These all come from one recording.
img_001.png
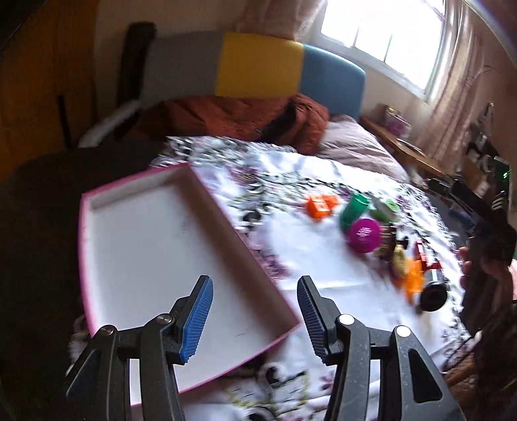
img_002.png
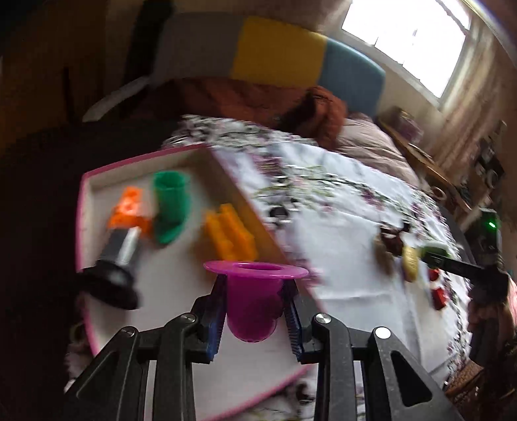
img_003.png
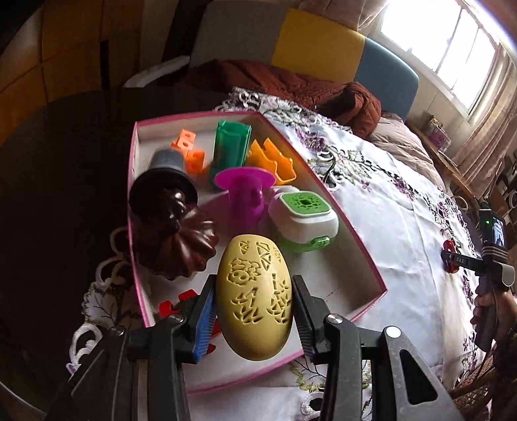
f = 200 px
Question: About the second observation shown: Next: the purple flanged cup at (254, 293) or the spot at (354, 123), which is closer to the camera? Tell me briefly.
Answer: Looks like the purple flanged cup at (254, 293).

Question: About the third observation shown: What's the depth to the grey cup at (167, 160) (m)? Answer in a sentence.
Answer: The camera is 0.161 metres from the grey cup at (167, 160).

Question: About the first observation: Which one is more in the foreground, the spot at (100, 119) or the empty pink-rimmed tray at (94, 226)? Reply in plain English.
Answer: The empty pink-rimmed tray at (94, 226), by the look of it.

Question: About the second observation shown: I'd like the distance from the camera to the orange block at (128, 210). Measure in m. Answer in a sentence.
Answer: That's 0.186 metres.

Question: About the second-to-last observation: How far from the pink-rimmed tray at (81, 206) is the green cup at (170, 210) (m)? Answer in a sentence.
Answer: My estimate is 0.115 metres.

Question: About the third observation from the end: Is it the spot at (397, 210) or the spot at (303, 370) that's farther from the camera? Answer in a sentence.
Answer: The spot at (397, 210) is more distant.

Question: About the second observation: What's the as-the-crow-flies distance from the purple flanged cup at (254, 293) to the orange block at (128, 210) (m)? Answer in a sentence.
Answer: The distance is about 0.171 metres.

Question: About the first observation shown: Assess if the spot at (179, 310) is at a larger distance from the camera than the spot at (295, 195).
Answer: No.

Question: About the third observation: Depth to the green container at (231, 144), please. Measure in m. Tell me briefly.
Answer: Looks like 0.195 metres.

